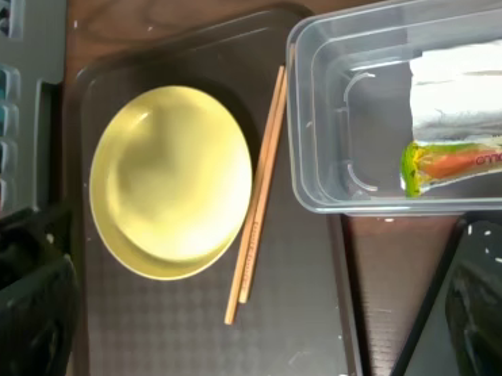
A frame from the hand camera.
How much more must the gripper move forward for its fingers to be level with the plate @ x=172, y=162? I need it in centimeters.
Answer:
32.2
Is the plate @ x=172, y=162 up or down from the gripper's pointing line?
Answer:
down
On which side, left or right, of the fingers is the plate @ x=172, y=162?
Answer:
left
